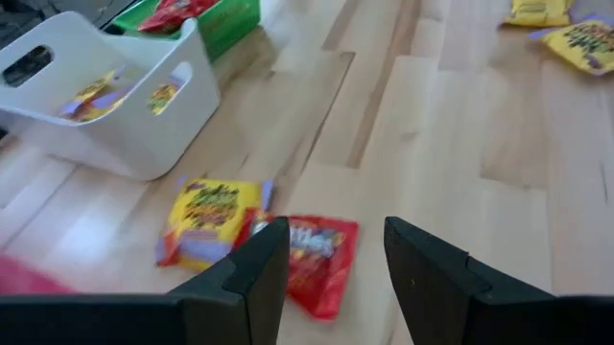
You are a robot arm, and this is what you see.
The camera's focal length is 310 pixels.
What is the fingertip distance to the red packet at pixel <322, 235>? [centimetres] -> 10.5
In the approach direction, what's the distance between the fingertips and the yellow Sour Patch packet at pixel <544, 15>? [centimetres] -> 24.5
Please estimate how far the white bin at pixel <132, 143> lies ahead of the gripper tips along its pointing axis. [centimetres] -> 13.5
Check whether the white bin lies right of the TCP. Return a boolean. -> false
The yellow Sour Patch packet at pixel <544, 15>: how far above or below the gripper axis, as the wrist camera sees it? [centimetres] Use signs: + is up. -> +10.0
What's the sideways correction so the jaws line up with the yellow Sour Patch packet at pixel <544, 15>? [centimetres] Positive means right. -> +22.2
